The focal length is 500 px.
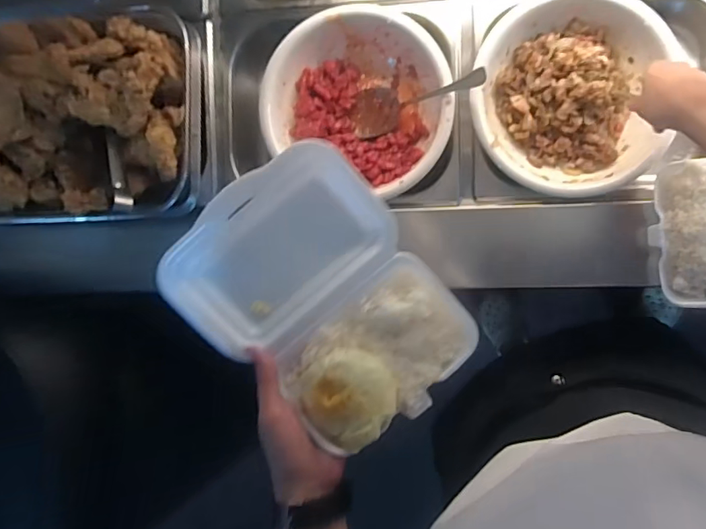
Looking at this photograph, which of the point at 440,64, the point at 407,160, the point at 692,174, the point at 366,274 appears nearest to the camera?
the point at 366,274

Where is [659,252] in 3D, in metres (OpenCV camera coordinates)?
(0.355, -0.014, 0.531)

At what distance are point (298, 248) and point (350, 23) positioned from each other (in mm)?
364

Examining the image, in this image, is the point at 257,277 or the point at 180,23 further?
the point at 180,23

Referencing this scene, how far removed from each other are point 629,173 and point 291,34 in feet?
1.51

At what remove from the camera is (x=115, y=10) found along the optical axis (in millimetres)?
671

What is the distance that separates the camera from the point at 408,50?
0.66m

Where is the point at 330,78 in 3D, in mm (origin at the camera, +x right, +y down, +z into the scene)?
(-26, -259, 702)

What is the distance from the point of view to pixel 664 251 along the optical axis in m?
0.52

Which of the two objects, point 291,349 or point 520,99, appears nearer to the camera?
point 291,349

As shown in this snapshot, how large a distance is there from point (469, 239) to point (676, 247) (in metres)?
0.42

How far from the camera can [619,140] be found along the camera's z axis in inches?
23.94

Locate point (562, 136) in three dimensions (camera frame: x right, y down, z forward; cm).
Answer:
(27.2, -16.6, 60.9)

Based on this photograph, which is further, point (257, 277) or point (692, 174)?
point (692, 174)

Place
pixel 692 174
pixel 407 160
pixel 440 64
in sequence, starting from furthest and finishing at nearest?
pixel 407 160 → pixel 440 64 → pixel 692 174

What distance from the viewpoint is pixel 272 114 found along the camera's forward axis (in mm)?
686

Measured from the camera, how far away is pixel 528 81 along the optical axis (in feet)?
1.99

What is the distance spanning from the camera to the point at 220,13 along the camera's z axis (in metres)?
0.72

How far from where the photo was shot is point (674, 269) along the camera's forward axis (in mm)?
531

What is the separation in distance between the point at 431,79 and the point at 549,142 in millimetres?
179

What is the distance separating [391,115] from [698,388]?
19.67 inches

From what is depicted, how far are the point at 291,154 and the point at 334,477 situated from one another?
0.27 m

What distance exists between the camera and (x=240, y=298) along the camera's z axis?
0.45 meters
